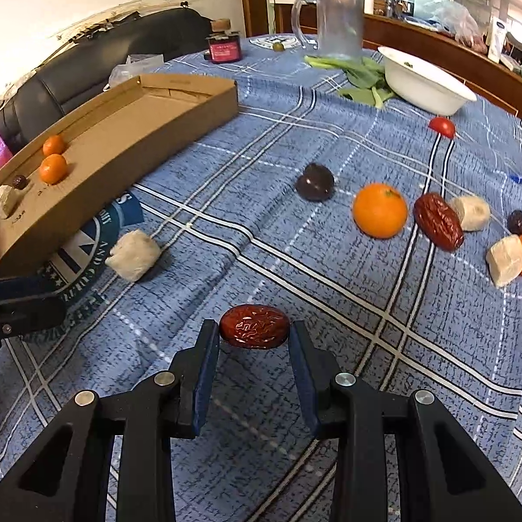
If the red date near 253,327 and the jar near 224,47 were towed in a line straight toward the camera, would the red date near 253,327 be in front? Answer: yes
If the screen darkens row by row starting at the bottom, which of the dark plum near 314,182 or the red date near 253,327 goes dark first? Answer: the red date
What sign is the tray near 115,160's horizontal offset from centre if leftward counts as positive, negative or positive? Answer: positive
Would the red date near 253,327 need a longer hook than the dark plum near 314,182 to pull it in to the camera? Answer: no
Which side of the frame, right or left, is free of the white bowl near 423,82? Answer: left
